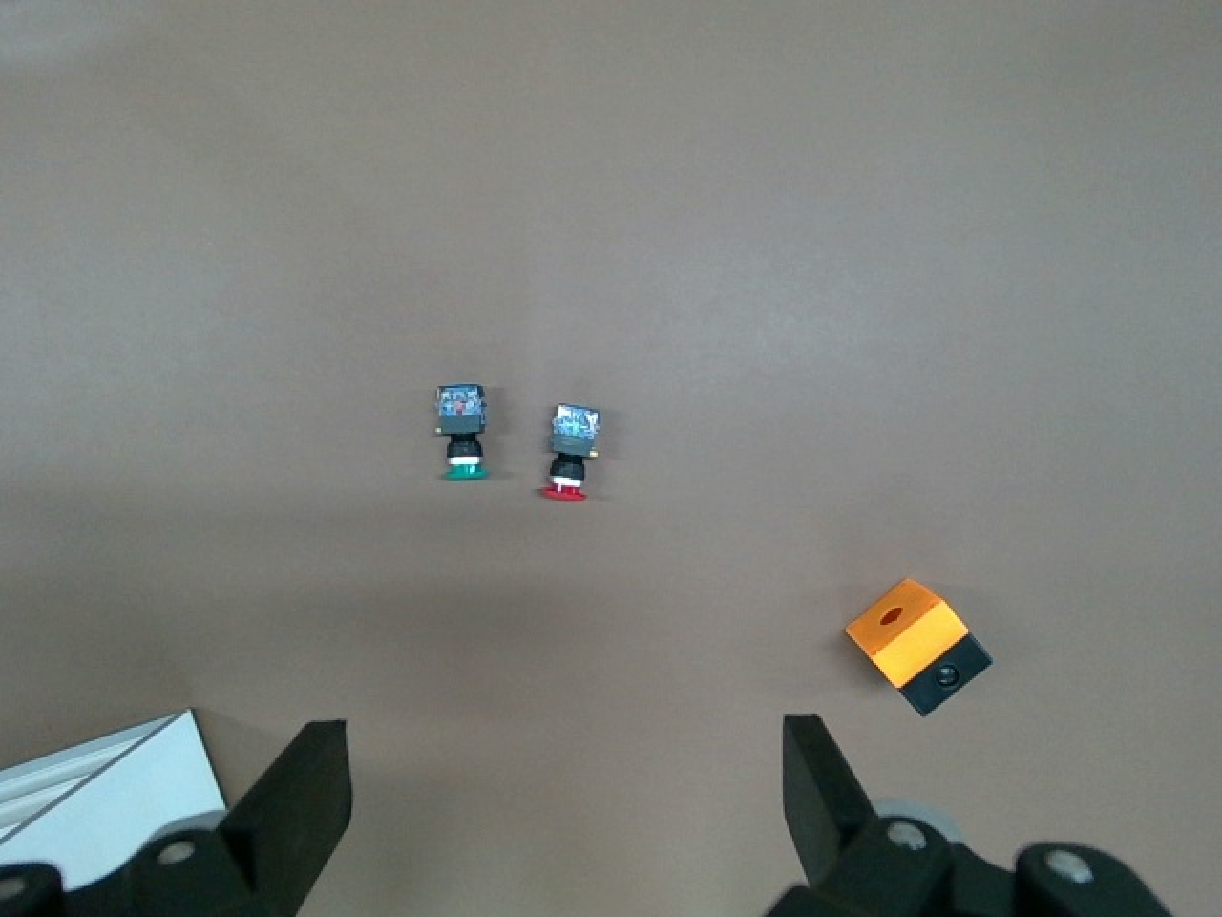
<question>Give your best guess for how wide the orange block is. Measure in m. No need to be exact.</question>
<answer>0.07 m</answer>
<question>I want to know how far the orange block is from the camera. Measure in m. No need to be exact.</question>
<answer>0.57 m</answer>
